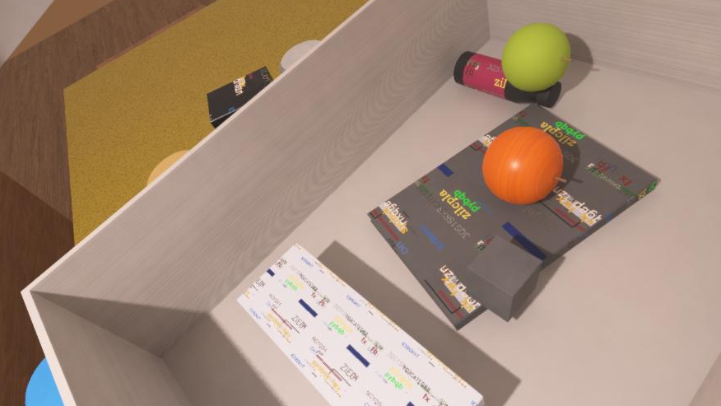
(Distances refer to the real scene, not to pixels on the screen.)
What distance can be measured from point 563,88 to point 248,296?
1.419ft

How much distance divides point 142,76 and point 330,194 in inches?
23.51

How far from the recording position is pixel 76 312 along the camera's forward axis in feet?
1.270

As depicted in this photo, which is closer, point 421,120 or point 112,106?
point 421,120

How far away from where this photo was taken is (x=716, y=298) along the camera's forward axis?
0.354 m

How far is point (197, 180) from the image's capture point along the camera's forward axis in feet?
1.352

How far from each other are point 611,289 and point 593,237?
2.09 inches

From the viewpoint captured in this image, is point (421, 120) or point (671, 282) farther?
point (421, 120)

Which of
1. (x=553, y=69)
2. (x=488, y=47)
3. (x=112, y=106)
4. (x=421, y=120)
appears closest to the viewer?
(x=553, y=69)

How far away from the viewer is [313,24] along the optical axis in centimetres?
82.3

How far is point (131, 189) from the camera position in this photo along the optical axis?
68.5 cm

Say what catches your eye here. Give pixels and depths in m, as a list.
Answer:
- block [502,277]: 0.353 m
- bottle [495,82]: 0.531 m
- book [472,216]: 0.450 m

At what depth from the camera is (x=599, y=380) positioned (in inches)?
13.54

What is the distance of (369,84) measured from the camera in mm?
509

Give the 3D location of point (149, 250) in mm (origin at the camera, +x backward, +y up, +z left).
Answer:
(-409, -44, 195)

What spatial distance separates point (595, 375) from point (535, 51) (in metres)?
0.303

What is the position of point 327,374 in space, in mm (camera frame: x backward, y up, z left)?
(-342, -132, 25)

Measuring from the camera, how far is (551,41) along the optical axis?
1.453 ft
